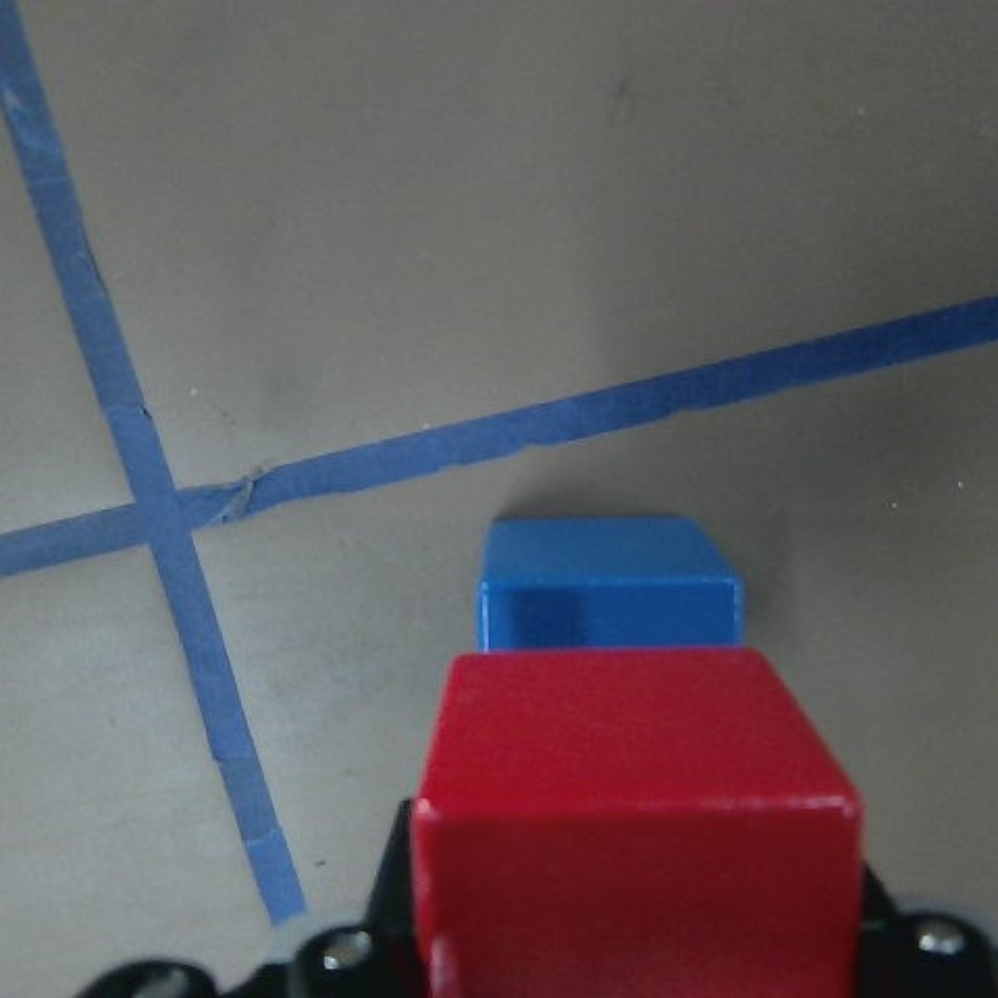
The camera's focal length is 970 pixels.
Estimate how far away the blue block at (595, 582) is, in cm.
17.5
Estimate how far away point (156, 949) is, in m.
0.246
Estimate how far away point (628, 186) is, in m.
0.208
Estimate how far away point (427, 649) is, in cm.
22.9
